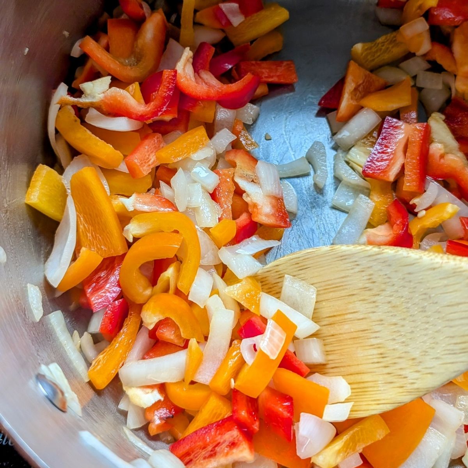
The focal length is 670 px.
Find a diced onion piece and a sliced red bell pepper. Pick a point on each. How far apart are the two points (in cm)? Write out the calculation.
Diced onion piece: pixel (62, 245), depth: about 23.1 cm
Sliced red bell pepper: pixel (417, 158), depth: about 26.2 cm
Gap across the image: about 13.6 cm
Depth gap = 26.2 - 23.1 = 3.1 cm
Distance = sqrt(gap across the image^2 + depth gap^2) = sqrt(13.6^2 + 3.1^2) = 13.9 cm
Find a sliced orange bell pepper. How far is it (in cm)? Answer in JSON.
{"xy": [96, 215], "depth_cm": 23.3}
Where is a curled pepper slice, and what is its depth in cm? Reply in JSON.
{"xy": [141, 256], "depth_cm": 23.2}
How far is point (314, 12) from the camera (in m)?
0.28
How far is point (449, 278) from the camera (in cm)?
21.6
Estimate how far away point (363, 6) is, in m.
0.28
